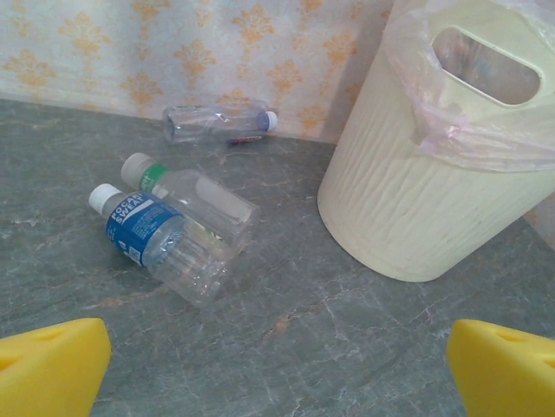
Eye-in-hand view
> Were the bin located at (408, 208) exchanged with an item placed at the very middle of the picture, in which direction, left or right, would the bin located at (408, 208) be carried?
left
> Suppose a fan blew on the green-capped bottle located at (191, 187) from the side that faces away from the centre of the picture. Which way would it get pushed, left or right?
right
> When listing objects in order starting from the image's right edge, does the green-capped bottle located at (191, 187) come before or after the gripper?
after
